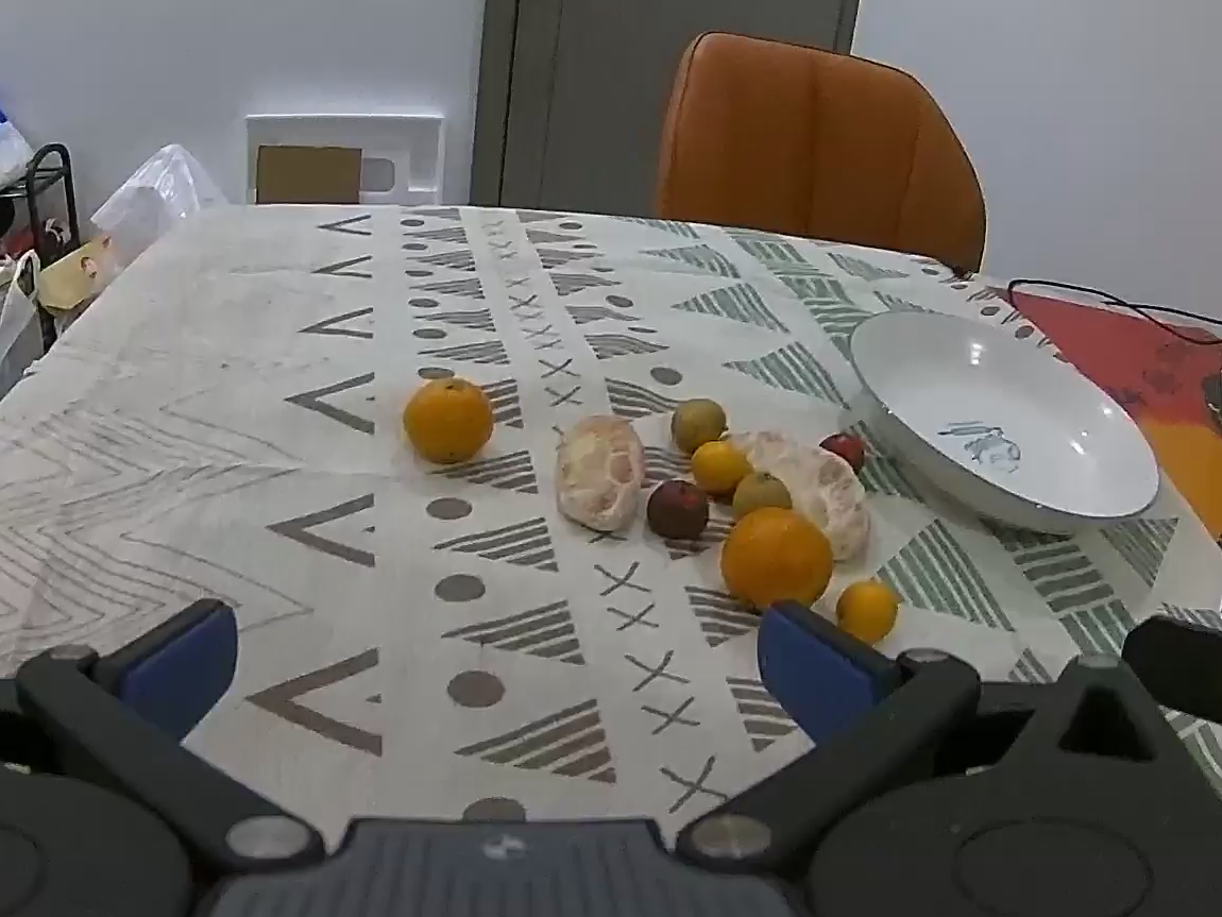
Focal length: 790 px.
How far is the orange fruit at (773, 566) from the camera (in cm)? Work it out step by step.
Real size ≈ 3.8 cm
Edges: (752, 605), (802, 516)
Apparent size = √((802 − 752)² + (605 − 516)²) = 102 px
Distance = focal length × real size ÷ apparent size = 790 × 3.8 ÷ 102 = 29.4 cm
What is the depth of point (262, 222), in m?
0.59
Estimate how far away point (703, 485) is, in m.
0.35
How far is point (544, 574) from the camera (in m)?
0.30
